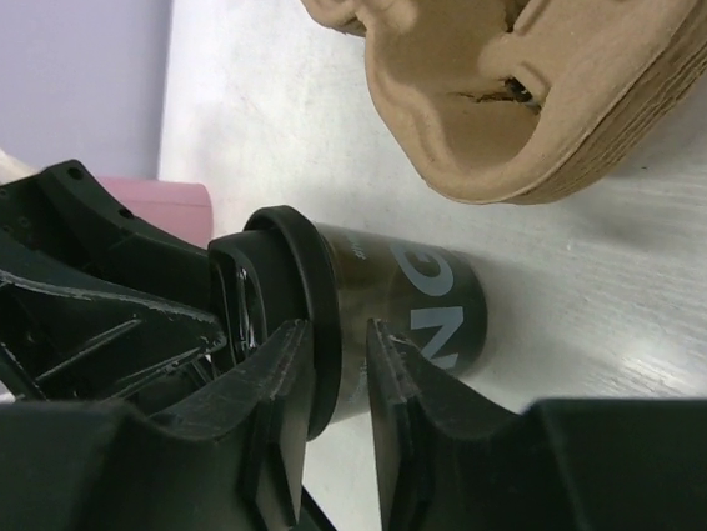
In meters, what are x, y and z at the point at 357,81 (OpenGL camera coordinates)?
(0.003, 0.114, -0.303)

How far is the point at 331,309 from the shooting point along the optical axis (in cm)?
15.9

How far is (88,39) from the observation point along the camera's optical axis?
2.143 ft

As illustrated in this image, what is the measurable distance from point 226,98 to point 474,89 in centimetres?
37.2

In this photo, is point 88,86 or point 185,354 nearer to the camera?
point 185,354

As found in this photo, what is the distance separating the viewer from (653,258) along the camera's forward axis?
0.163m

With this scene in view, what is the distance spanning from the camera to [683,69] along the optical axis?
0.368 ft

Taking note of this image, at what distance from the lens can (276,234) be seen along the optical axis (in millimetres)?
174

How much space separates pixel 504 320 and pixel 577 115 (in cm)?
11.3

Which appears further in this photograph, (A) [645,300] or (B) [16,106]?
(B) [16,106]

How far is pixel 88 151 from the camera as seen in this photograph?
692 mm

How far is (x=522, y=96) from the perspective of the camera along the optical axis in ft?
0.576

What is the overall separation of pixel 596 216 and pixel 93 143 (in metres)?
0.710

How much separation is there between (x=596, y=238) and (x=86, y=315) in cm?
19.9

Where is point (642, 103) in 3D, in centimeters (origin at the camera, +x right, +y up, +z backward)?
(6.9, 3.9, -11.6)

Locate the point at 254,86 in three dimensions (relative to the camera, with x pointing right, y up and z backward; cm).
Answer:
(-8.9, 16.0, -43.2)

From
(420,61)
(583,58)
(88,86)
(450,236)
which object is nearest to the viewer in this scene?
(583,58)

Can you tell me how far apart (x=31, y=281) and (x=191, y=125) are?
44.2cm

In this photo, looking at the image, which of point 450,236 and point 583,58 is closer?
point 583,58

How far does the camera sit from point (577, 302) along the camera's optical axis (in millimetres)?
185

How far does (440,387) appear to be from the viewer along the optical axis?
0.282ft

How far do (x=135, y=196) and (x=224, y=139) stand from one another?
0.340 feet

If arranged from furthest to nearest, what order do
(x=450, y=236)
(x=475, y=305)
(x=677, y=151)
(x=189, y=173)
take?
(x=189, y=173) → (x=450, y=236) → (x=475, y=305) → (x=677, y=151)
